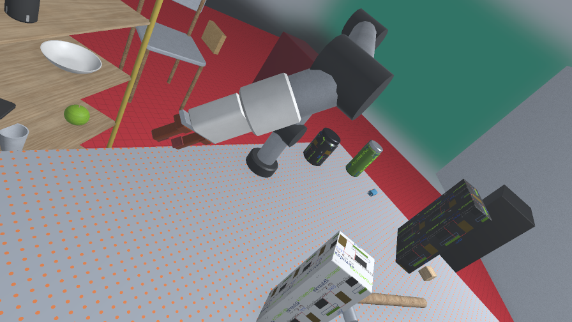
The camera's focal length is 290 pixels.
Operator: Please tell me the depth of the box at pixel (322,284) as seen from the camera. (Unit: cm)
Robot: 41.0cm
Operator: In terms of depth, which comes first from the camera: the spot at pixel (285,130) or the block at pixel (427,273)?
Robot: The spot at pixel (285,130)
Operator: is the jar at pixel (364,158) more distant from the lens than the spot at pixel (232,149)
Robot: Yes
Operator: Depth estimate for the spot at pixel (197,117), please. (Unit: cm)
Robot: 32.3cm
